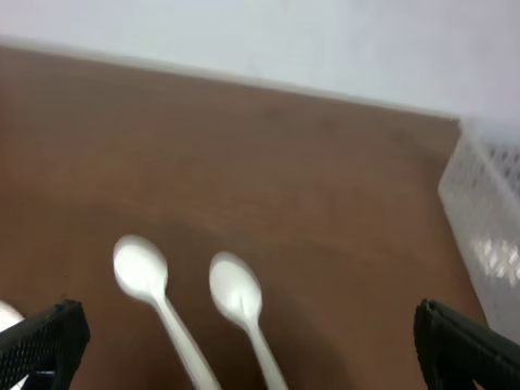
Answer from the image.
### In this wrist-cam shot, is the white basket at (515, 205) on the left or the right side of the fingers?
I'm going with right.

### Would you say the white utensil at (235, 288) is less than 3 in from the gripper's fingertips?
no

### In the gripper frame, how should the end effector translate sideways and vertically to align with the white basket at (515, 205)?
The sideways and vertical offset from the gripper's axis to the white basket at (515, 205) is 20.2 cm right and 4.9 cm down.

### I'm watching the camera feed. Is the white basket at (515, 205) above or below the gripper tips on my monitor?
The white basket at (515, 205) appears above the gripper tips in the image.

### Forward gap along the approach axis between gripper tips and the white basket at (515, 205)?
16.1 cm or so.

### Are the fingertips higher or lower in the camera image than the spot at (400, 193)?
In the camera image, the fingertips appear lower than the spot at (400, 193).

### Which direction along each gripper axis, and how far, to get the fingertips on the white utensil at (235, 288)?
Move the gripper 0.8 cm left, 11.3 cm down and 14.4 cm forward.

